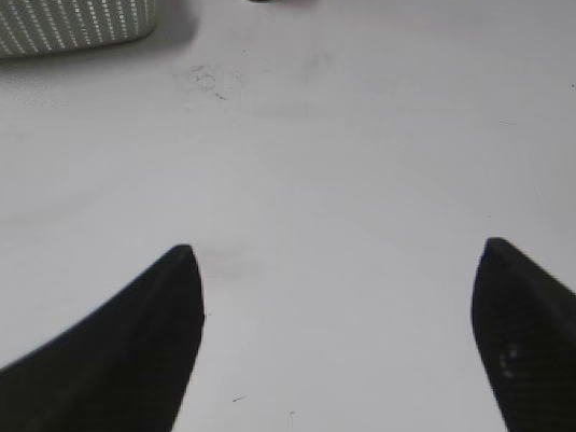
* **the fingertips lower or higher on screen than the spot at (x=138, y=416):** Higher.
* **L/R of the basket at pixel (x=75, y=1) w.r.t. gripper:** Left.
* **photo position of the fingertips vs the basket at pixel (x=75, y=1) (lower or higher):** Lower.
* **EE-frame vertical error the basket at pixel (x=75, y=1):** Up: 2.4cm.
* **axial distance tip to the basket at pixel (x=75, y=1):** 34.9cm.
